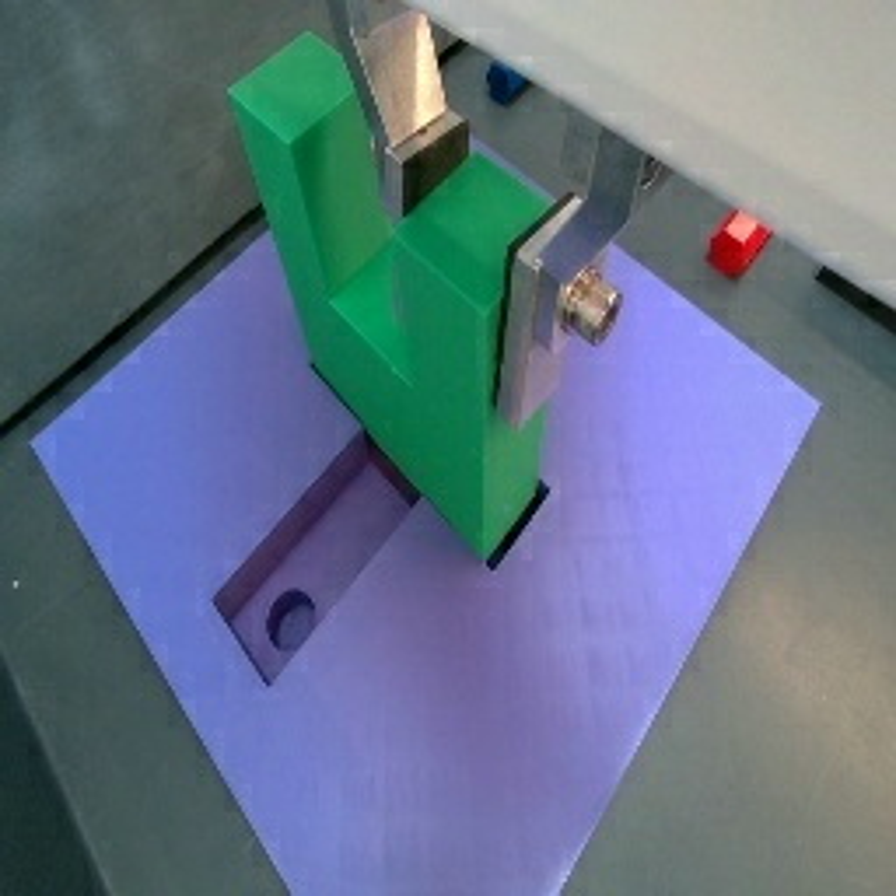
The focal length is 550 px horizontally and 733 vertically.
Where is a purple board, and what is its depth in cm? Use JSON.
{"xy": [453, 726], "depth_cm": 17.7}
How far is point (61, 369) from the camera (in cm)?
29.8
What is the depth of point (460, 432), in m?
0.162
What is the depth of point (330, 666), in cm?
18.6
